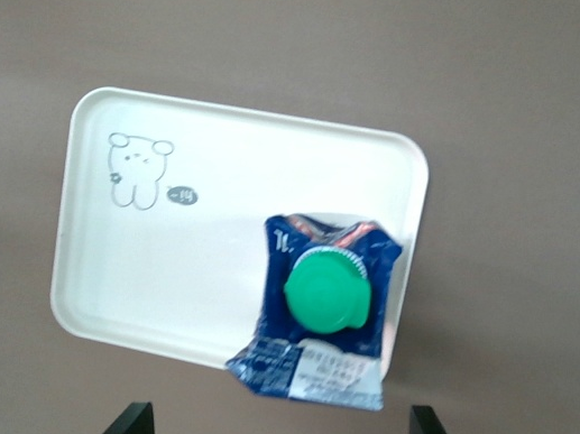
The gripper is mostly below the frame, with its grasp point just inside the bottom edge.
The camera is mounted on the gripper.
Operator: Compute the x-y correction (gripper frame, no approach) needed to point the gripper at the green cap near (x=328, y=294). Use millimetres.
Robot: Right by 16 millimetres and up by 46 millimetres
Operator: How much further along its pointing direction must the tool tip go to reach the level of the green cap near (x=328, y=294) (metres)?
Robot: 0.006 metres
